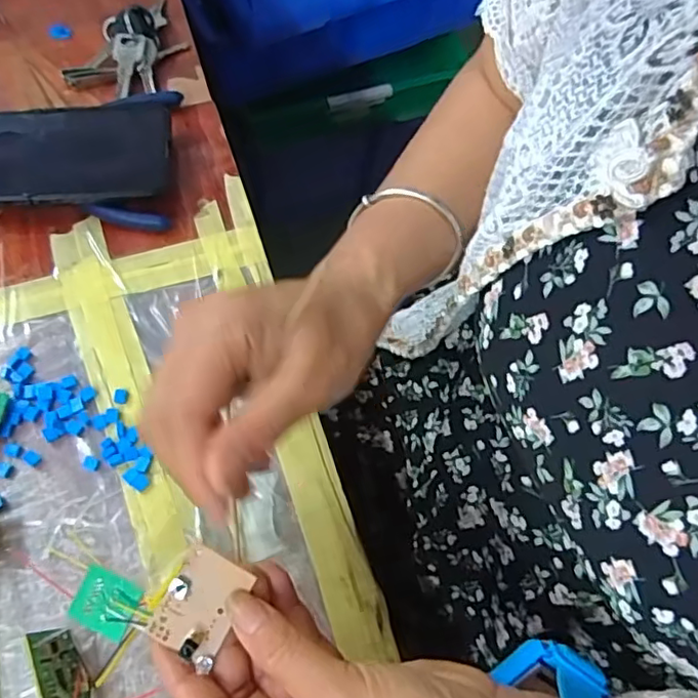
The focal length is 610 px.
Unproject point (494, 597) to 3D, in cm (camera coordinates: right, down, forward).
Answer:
(7.7, 13.4, 33.5)

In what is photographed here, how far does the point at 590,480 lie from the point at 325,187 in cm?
100.4

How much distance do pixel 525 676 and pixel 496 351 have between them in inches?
5.15

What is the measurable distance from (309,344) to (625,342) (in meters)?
0.11

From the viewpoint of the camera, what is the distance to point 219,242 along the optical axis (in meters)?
0.39

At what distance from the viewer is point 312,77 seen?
3.176 feet

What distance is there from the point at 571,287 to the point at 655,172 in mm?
47

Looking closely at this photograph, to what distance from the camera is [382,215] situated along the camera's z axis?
0.32 m

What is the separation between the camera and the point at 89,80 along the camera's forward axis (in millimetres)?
446

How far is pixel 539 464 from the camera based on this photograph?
0.25 metres

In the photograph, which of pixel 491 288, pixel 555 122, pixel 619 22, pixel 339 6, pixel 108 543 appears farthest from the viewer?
pixel 339 6

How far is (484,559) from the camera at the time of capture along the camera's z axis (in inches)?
13.59

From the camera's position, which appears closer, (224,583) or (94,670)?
(224,583)

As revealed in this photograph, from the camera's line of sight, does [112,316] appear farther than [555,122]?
Yes

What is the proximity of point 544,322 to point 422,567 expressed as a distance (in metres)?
0.19

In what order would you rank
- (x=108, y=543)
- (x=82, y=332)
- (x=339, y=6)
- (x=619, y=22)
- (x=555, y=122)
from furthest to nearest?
(x=339, y=6)
(x=82, y=332)
(x=108, y=543)
(x=555, y=122)
(x=619, y=22)

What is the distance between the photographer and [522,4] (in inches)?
11.42

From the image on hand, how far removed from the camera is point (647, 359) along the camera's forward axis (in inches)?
8.25

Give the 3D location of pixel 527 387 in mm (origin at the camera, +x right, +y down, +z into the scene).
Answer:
(70, 16, 250)

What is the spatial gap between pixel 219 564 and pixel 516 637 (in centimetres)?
16.7

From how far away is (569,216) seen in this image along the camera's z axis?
0.23 m

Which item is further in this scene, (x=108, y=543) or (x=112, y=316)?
(x=112, y=316)

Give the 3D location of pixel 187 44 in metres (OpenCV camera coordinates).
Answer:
(-0.129, -0.240, 0.474)
